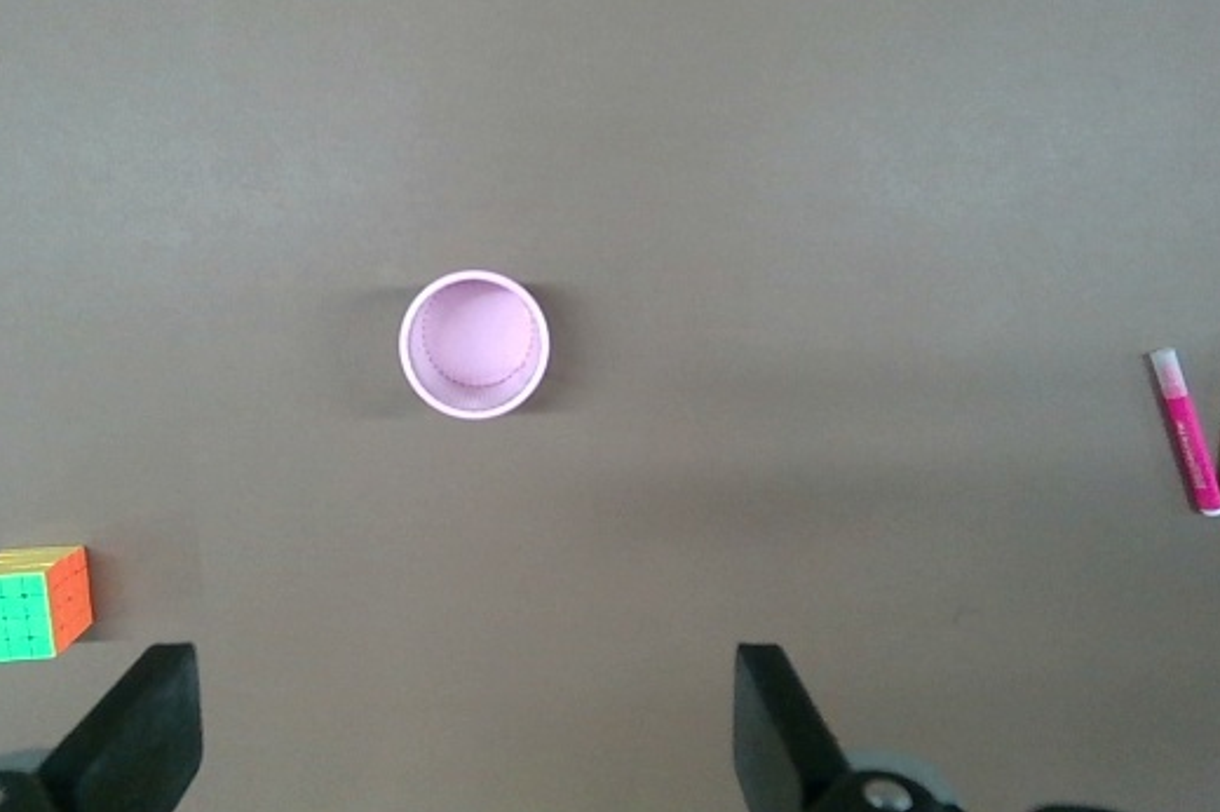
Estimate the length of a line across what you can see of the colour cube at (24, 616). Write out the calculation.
Real size ≈ 7.3 cm
Edge pixels: (20, 551), (28, 658)
Apparent size = sqrt((28 - 20)^2 + (658 - 551)^2) = 107 px
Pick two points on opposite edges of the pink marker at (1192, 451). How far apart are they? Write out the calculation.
Real size ≈ 13.0 cm
Edge pixels: (1159, 350), (1214, 515)
Apparent size = sqrt((1214 - 1159)^2 + (515 - 350)^2) = 174 px
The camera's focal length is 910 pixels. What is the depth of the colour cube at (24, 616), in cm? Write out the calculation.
Distance from the camera = focal length * real size / apparent size = 910 * 7.3 / 107 = 62.1 cm
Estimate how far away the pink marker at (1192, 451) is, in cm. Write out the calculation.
Distance from the camera = focal length * real size / apparent size = 910 * 13.0 / 174 = 68.0 cm
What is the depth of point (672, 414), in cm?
65.5
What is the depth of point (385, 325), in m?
0.641
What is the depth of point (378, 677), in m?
0.670
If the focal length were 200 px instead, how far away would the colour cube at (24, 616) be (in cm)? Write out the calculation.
Distance from the camera = focal length * real size / apparent size = 200 * 7.3 / 107 = 13.6 cm
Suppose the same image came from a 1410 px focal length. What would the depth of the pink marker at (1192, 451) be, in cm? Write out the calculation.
Distance from the camera = focal length * real size / apparent size = 1410 * 13.0 / 174 = 105.3 cm
